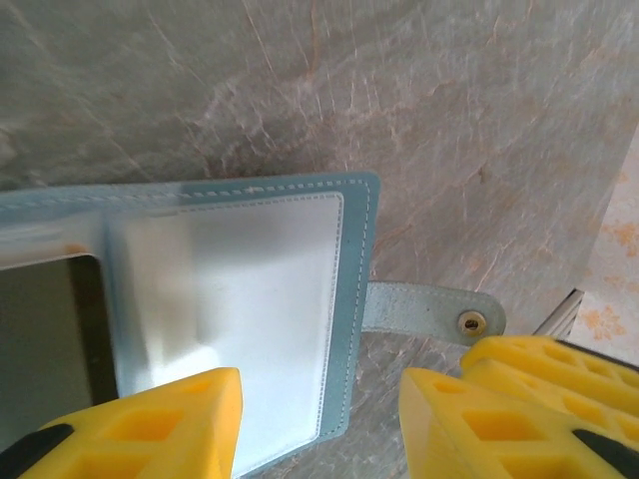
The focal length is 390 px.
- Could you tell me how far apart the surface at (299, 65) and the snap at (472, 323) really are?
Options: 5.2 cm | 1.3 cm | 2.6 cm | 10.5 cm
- 10.5 cm
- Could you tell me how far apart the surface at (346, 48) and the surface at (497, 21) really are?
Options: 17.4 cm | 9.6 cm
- 9.6 cm
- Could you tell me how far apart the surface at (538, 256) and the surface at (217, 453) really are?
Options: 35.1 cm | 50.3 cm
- 35.1 cm
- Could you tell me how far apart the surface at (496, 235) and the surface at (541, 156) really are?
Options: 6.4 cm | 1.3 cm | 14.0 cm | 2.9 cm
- 6.4 cm
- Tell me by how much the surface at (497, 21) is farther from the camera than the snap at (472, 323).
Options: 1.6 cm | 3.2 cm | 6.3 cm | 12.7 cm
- 3.2 cm
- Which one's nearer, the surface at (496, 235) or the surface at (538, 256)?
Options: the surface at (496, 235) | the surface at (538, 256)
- the surface at (496, 235)
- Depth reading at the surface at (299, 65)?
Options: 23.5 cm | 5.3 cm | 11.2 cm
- 11.2 cm
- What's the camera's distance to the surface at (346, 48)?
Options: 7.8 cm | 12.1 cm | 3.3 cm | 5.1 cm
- 12.1 cm
